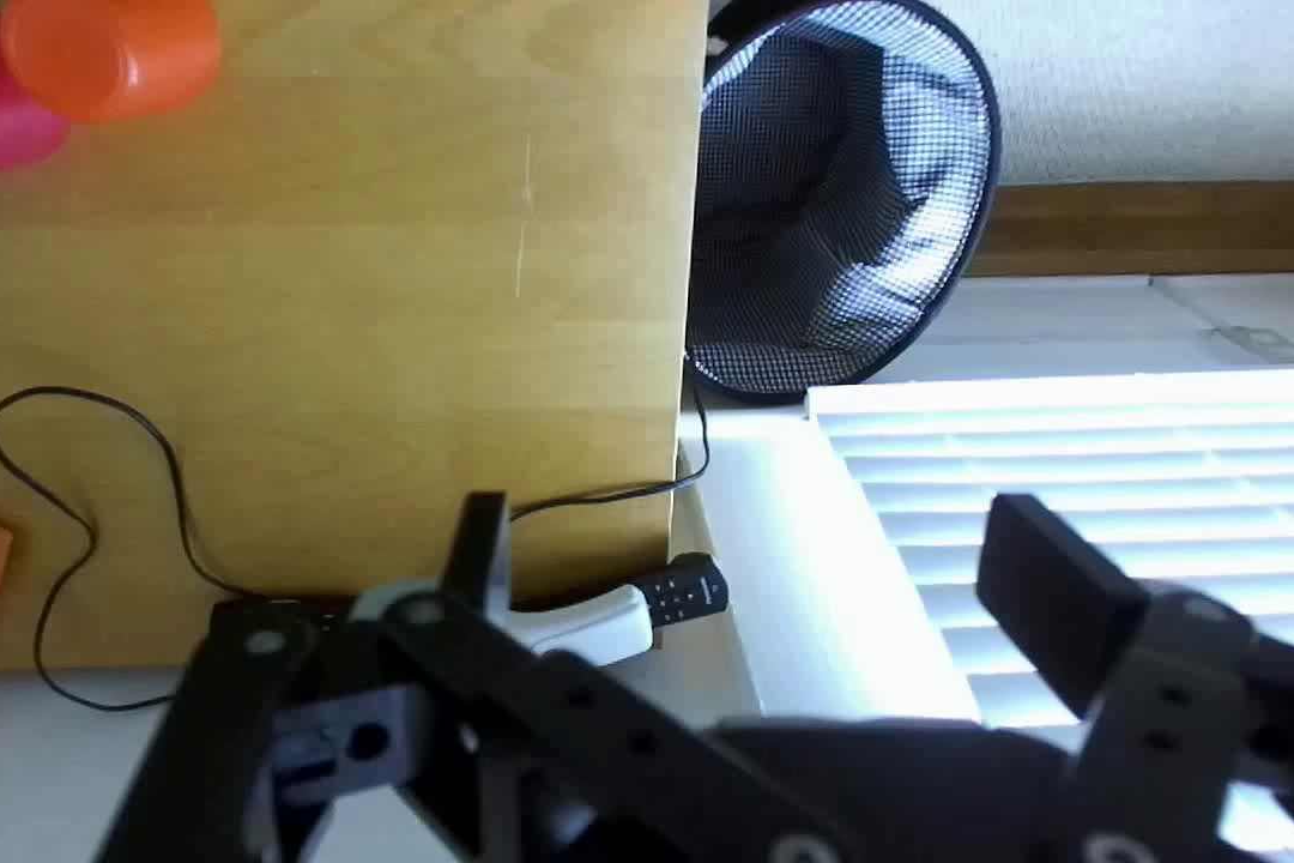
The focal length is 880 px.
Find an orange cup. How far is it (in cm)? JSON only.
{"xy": [109, 55], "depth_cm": 36.7}
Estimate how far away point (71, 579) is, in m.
0.622
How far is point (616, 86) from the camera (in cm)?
46.5
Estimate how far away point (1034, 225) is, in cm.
128.2
